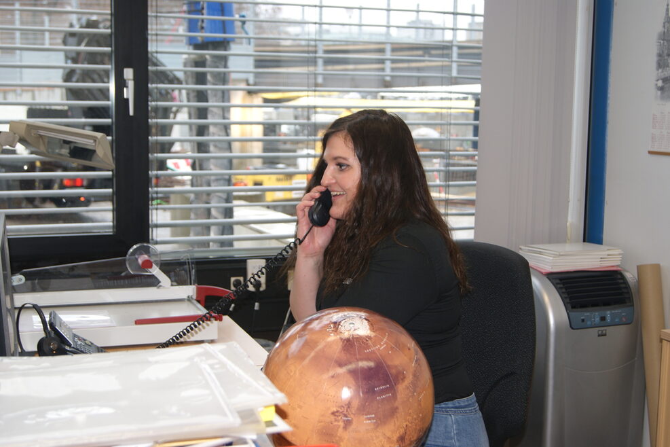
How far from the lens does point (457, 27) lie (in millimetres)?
3281

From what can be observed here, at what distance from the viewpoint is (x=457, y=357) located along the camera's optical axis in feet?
5.56

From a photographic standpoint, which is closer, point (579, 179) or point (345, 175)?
point (345, 175)

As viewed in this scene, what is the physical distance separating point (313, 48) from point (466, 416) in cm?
199

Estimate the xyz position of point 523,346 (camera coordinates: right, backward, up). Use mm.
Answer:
(487, -1783, -319)

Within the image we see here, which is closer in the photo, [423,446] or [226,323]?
[423,446]

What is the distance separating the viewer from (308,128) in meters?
3.13

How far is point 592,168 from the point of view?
9.95 feet

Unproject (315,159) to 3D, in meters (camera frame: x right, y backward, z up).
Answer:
(-0.09, -3.11, 0.29)

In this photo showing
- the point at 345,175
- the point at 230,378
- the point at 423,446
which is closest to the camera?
the point at 230,378

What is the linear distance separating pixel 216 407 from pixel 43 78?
2.55m

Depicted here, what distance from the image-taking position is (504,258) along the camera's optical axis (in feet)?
6.10

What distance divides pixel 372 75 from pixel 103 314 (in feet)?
6.20

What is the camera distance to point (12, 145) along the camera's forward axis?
158 cm

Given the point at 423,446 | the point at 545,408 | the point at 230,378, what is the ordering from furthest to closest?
the point at 545,408, the point at 423,446, the point at 230,378

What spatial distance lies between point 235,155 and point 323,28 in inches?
27.5

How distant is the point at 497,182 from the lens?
291 cm

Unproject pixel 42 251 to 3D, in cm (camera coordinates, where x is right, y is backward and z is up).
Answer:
(-119, -280, -11)

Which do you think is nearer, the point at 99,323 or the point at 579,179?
the point at 99,323

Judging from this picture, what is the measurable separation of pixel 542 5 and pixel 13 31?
2.16m

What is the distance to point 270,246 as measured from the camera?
313 centimetres

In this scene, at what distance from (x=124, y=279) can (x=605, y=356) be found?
5.65ft

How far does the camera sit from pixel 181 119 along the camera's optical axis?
9.77 ft
